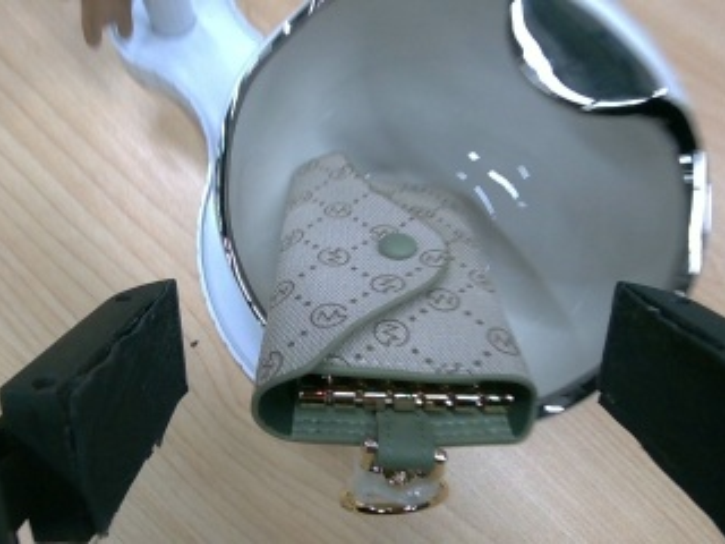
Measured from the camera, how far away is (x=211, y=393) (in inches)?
7.85

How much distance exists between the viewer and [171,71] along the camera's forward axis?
21.6cm

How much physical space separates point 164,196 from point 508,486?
0.192m

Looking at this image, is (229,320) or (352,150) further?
(229,320)

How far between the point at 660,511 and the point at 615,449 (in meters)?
0.029

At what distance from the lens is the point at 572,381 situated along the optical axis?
125 mm

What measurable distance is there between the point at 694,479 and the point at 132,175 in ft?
0.727

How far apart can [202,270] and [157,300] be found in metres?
0.119

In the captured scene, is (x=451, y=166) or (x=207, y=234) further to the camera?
(x=207, y=234)

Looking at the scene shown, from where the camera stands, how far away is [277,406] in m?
0.114

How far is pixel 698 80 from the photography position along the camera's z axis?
10.06 inches

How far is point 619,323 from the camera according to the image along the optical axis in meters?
0.090

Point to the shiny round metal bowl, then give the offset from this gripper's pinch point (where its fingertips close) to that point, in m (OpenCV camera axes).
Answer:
(458, 125), offset (0.027, -0.056, 0.056)

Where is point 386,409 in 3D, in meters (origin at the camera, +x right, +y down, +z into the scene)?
(0.005, 0.032, 0.114)

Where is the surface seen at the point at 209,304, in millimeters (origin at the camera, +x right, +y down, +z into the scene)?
(-61, 13, 195)

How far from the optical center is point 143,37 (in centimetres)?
21.9

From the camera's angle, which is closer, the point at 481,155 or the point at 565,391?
the point at 565,391

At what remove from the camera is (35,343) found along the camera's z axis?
197mm
